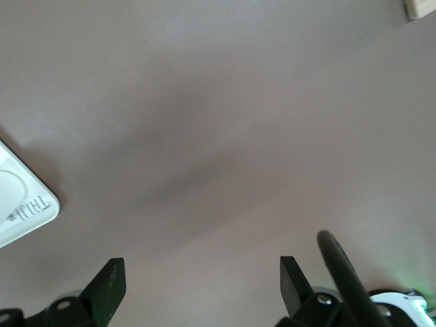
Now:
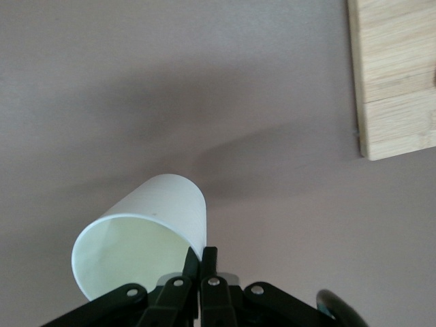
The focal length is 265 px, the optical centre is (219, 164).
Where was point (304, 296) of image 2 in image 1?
[386, 151]
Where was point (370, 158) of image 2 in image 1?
[419, 16]
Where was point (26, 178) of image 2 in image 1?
[173, 109]
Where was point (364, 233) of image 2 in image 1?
[424, 83]
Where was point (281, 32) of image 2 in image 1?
out of view
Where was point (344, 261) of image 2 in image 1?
[413, 111]
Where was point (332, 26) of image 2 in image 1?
out of view
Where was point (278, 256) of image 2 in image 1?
[361, 121]
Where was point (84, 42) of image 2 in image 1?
out of view
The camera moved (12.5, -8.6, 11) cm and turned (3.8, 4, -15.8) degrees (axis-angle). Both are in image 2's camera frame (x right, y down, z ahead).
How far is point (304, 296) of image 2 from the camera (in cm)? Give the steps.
Same point in image 1: (386, 151)
Lens distortion: small
With the camera's turn undone = (386, 151) rotated by (-3.8, -4, 15.8) degrees = (357, 210)
Disparity in y = 210 - 296 = -86 px
Pixels from centre = 210 - 164 = 46 px
Depth = (focal length * move down - pixels from centre * move ahead) / disparity = (265 * (-8.6) - 46 * 11) / (-86) = (-2279 - 506) / (-86) = -2785 / (-86) = 32.4 cm
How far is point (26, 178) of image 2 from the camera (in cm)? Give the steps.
Same point in image 1: (173, 109)
Lens distortion: small
With the camera's turn undone = (173, 109) rotated by (-3.8, -4, 15.8) degrees = (169, 113)
Disparity in x = 169 - 26 = 143 px
Pixels from centre = 169 - 219 = -50 px
Depth = (focal length * move right - pixels from centre * move ahead) / disparity = (265 * 12.5 - (-50) * 11) / 143 = (3312.5 - (-550)) / 143 = 3862.5 / 143 = 27.0 cm
